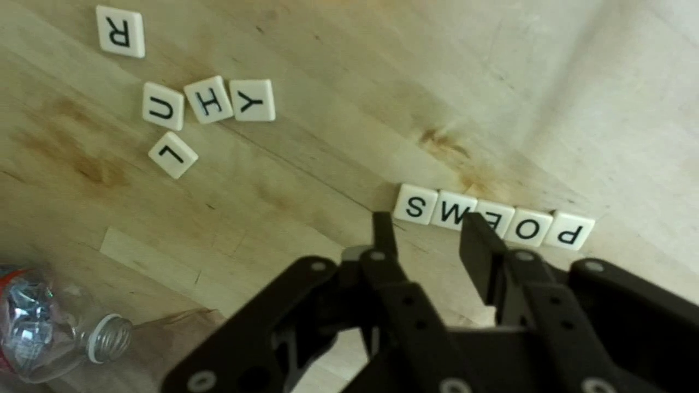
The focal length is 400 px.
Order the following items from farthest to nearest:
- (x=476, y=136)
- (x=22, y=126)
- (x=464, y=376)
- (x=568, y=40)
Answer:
(x=22, y=126) → (x=476, y=136) → (x=568, y=40) → (x=464, y=376)

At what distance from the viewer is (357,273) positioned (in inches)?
4.95

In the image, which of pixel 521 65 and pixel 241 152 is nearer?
pixel 521 65

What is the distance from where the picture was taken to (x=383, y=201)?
204 mm

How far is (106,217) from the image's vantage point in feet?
0.760

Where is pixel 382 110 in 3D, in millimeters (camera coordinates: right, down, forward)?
(14, -40, 181)

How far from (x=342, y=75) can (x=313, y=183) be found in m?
0.057

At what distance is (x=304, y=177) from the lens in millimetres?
203

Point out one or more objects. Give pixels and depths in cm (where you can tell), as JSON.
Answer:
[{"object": "worktop", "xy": [327, 66], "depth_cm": 17.5}, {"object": "aligned word", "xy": [494, 208], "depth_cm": 19.3}, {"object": "clear bottle", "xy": [60, 333]}]

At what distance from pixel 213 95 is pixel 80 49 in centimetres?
6.6

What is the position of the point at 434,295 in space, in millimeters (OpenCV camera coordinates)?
(47, 55, 228)

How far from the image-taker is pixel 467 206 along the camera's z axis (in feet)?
0.638

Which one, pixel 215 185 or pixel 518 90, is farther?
pixel 215 185

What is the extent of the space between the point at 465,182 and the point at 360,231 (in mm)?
60

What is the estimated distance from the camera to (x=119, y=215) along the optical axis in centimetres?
22.9

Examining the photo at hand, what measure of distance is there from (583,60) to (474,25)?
0.046 metres

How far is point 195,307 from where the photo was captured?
258 millimetres

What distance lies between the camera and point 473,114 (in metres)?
0.177
